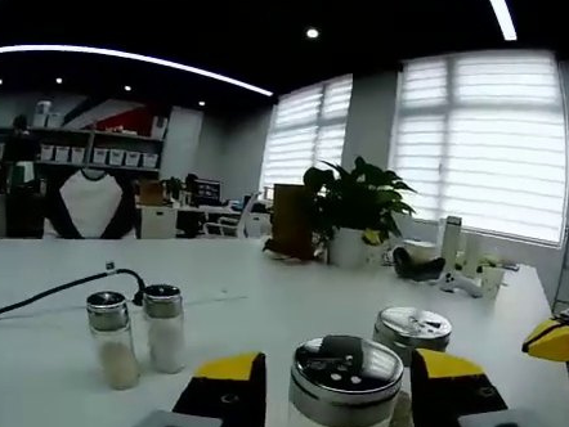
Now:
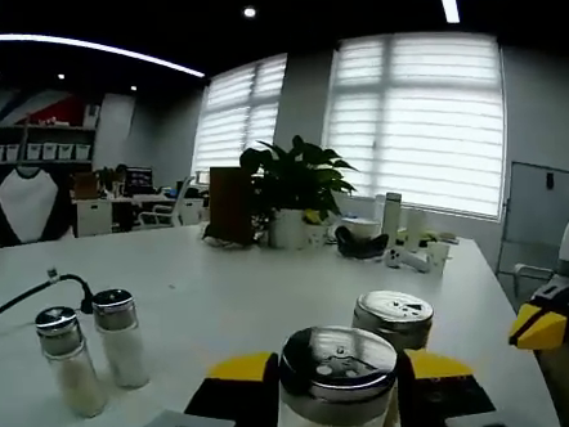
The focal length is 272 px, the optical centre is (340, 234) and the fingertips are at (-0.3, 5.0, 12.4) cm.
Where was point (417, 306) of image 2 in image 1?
[436, 324]
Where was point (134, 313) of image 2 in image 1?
[180, 306]
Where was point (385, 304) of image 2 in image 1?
[403, 318]
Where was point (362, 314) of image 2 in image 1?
[381, 327]
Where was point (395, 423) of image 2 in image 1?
out of view
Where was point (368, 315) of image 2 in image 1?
[386, 329]
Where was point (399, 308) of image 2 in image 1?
[417, 324]
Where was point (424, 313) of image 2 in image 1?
[441, 330]
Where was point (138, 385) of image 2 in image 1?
[172, 371]
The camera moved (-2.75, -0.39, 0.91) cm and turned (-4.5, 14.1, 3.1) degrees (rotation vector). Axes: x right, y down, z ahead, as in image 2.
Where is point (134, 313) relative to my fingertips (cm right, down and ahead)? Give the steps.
Match in image 1: (180, 306)
Lens distortion: too large to triangulate
Depth by eye ≈ 18.2 cm
Right of the camera ≈ -18.3 cm
Down from the camera ≈ 7.0 cm
Offset = (right, down, depth) - fingertips = (-18.3, 7.0, 18.2) - (-0.3, 5.0, 12.4) = (-18.0, 2.0, 5.8) cm
Between the fingers? no
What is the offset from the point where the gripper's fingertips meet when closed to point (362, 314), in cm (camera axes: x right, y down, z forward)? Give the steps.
Match in image 1: (381, 327)
Lens distortion: small
With the camera's turn undone = (381, 327) rotated by (4.5, -14.1, -3.1) degrees = (318, 302)
Parallax in x = 318 - 362 = -44 px
Pixels from centre = 318 - 340 = -22 px
Depth = (focal length × move right - pixels from centre × move ahead) / parallax = (272 × (-2.75) - (-22) × 0.91) / (-44) = (-748 - (-20.02)) / (-44) = -727.98 / (-44) = 16.5 cm
Right of the camera ≈ 1.4 cm
Down from the camera ≈ 5.0 cm
Offset = (right, down, depth) - fingertips = (1.4, 5.0, 16.5) - (-0.3, 5.0, 12.4) = (1.7, 0.0, 4.1) cm
Between the fingers? no
